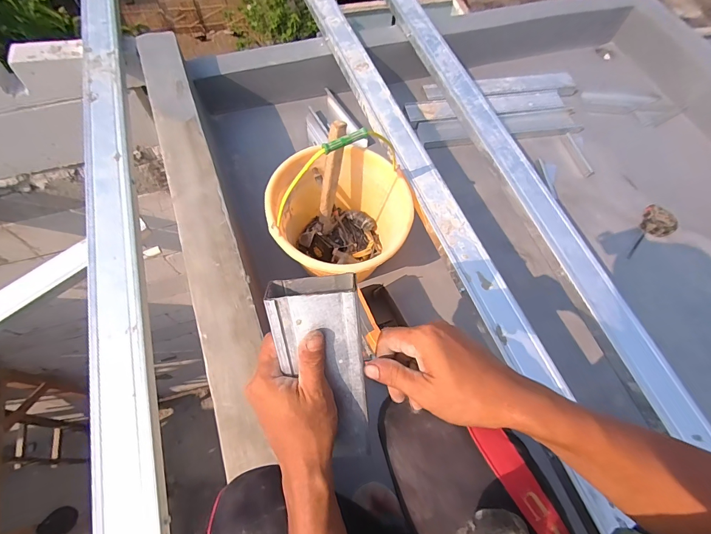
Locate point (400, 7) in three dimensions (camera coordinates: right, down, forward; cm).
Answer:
(14.1, -80.8, 111.8)

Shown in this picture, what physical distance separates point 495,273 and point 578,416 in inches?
16.77

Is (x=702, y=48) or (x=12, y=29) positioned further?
(x=12, y=29)

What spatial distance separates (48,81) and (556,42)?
5.857ft

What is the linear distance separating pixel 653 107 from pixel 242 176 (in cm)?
131.5

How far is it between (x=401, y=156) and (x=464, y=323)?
41.2 centimetres

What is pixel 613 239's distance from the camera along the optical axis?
3.145 ft

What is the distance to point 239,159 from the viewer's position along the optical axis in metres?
1.029

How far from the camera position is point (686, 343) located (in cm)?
85.2

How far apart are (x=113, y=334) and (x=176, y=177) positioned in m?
0.339

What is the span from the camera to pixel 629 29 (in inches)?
49.60

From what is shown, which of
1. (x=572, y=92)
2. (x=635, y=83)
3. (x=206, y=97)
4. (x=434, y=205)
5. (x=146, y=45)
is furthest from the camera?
(x=635, y=83)

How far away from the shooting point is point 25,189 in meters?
1.151

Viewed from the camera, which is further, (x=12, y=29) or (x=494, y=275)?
(x=12, y=29)

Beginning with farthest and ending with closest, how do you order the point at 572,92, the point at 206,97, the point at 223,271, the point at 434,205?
the point at 572,92 → the point at 206,97 → the point at 434,205 → the point at 223,271

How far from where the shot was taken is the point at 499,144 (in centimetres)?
84.8

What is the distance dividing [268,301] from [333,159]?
52.0 centimetres

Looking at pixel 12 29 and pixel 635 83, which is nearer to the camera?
pixel 635 83

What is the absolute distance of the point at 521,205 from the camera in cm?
77.8

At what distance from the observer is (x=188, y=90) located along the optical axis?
86.0 centimetres

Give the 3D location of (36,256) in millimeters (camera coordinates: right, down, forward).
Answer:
(-1300, -41, 1463)

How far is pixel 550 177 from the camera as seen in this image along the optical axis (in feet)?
3.378

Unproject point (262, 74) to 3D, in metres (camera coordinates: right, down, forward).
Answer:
(-0.280, -0.578, 1.077)
